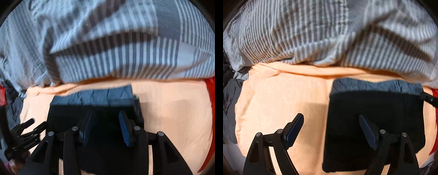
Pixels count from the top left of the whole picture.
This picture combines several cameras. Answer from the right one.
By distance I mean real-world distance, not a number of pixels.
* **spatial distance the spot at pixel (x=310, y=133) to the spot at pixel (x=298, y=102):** 10 cm
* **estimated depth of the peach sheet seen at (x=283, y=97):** 24 cm
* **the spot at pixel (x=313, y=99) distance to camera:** 25 cm
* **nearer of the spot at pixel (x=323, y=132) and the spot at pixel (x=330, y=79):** the spot at pixel (x=323, y=132)
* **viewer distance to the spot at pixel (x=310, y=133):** 21 cm
